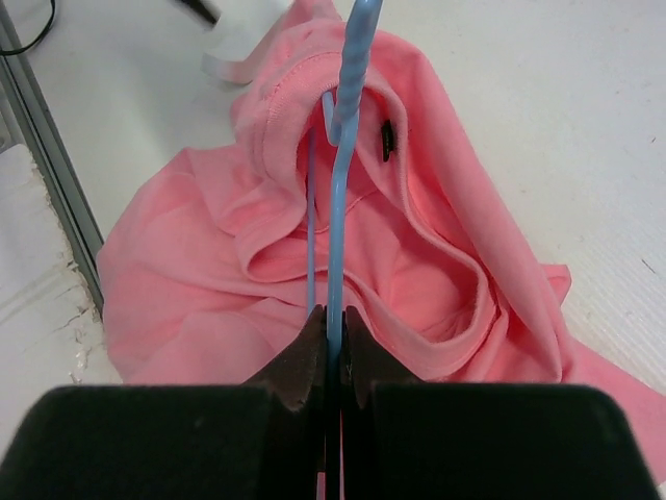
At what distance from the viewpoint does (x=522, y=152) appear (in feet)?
0.829

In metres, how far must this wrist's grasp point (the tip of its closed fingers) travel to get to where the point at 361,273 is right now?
0.071

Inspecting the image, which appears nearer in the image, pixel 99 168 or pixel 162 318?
pixel 162 318

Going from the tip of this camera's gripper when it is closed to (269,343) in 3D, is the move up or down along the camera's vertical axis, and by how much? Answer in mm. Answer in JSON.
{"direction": "down", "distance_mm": 21}

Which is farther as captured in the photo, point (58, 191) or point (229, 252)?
point (58, 191)

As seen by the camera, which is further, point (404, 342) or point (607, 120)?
point (607, 120)

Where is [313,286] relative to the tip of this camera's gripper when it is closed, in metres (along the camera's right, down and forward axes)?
(-0.008, -0.006, 0.064)

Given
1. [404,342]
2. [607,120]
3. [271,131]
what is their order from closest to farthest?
[271,131] → [404,342] → [607,120]

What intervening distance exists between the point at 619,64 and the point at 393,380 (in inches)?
11.44

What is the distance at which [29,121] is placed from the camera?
1.108ft

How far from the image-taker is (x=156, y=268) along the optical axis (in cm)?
23.0

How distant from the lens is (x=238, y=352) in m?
0.199

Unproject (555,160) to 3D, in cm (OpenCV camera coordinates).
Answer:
(13.6, -5.7, 24.7)

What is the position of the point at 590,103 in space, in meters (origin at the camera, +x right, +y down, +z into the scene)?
(0.164, -0.096, 0.255)

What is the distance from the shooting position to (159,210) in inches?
9.75

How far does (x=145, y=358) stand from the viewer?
21.8 cm

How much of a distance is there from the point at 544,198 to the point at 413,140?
10.0 centimetres

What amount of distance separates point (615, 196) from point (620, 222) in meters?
0.016

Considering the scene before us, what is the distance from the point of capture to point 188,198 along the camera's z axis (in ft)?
0.823

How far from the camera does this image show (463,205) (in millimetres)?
189

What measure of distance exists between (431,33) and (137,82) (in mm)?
236

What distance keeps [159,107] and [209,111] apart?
0.146 ft

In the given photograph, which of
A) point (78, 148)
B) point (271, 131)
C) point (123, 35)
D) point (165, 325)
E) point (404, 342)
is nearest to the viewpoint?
point (271, 131)

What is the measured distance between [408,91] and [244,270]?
0.396ft

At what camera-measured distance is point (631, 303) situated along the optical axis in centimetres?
21.4

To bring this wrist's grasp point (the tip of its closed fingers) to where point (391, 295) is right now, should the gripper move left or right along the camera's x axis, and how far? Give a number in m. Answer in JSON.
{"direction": "right", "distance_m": 0.033}

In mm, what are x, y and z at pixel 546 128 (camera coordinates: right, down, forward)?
(136, -80, 255)
